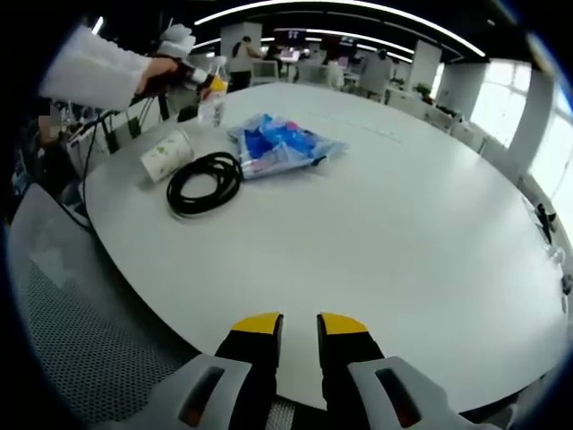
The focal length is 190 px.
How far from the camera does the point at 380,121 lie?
21.26 inches

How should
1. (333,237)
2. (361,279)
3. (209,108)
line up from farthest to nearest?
1. (209,108)
2. (333,237)
3. (361,279)

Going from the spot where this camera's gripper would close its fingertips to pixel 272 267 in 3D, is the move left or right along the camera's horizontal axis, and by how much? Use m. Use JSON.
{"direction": "left", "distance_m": 0.034}

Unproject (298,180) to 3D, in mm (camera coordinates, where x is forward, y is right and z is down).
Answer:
(264, 3, -61)

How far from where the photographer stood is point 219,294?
0.497 feet

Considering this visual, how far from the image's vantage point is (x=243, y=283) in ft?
0.529

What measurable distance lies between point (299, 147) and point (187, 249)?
20.8cm

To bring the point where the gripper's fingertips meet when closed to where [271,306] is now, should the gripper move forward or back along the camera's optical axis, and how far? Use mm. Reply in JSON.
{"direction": "forward", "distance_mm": 22}

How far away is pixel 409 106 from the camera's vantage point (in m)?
2.191

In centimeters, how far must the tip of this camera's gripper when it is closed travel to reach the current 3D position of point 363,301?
6.2

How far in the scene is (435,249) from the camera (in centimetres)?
20.2

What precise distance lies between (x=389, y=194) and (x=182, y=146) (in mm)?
328

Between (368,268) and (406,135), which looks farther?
(406,135)

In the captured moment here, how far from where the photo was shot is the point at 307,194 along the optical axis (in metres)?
0.245

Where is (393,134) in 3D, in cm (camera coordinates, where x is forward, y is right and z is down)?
(46.1, 28.5, -26.2)

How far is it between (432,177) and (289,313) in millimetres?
395

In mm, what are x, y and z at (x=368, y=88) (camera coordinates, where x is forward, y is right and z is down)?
(2045, 1022, -1928)

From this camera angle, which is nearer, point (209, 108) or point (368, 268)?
point (368, 268)

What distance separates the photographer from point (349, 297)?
16.0cm

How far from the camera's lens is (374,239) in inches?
8.11

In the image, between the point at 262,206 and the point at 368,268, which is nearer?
the point at 368,268

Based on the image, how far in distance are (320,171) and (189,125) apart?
1.300 feet

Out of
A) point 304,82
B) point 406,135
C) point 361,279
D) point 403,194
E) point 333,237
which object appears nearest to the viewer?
point 361,279

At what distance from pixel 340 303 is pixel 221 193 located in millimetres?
181

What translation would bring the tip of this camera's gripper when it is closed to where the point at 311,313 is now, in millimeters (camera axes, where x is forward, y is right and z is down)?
(21, 1, 21)

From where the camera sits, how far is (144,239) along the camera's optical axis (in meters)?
0.176

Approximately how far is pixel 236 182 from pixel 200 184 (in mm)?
70
